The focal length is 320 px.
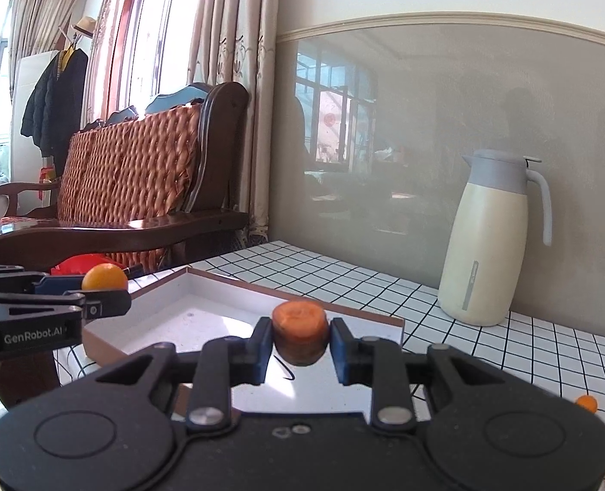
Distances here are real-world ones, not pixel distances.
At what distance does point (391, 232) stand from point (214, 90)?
52.9 centimetres

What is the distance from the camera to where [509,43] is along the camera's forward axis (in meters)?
0.41

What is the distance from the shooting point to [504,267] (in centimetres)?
40.7

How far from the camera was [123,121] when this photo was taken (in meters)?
1.08

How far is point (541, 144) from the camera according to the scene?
1.409 ft

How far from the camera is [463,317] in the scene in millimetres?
444

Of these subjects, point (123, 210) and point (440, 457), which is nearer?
point (440, 457)

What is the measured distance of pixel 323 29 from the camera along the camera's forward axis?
648 millimetres

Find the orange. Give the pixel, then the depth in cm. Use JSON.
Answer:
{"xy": [105, 278], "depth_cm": 19.0}

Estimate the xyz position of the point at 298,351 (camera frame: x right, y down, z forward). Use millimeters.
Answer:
(-2, 44, 129)

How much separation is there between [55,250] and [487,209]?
2.245ft

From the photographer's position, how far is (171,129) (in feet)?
2.55

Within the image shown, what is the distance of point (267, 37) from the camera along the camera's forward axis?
69.0 centimetres

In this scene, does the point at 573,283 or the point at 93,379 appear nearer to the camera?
the point at 93,379

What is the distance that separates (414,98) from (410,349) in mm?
471

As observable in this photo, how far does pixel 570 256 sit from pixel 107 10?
2523 mm

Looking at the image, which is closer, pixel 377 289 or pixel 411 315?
pixel 411 315

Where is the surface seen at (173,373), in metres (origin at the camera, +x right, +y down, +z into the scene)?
(-0.036, 0.036, 0.080)
